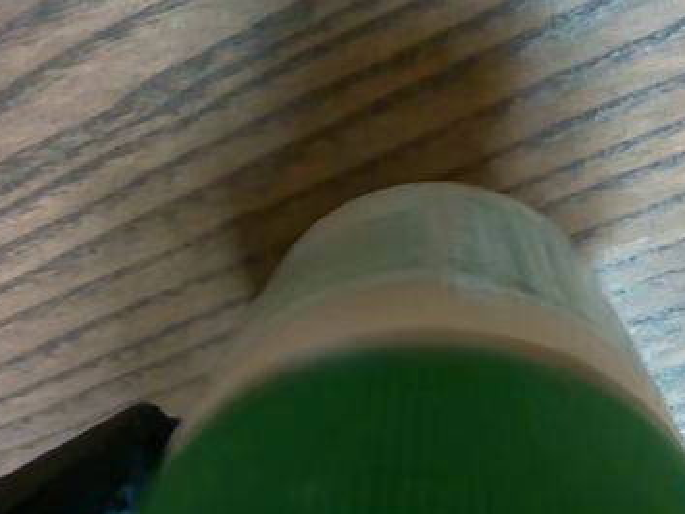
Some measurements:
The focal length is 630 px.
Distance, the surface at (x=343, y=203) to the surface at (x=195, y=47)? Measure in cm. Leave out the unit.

3.8

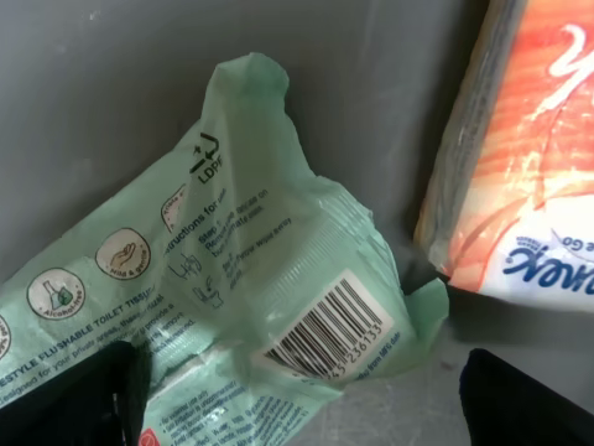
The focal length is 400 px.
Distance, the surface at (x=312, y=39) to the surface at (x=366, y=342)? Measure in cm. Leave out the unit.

7.3

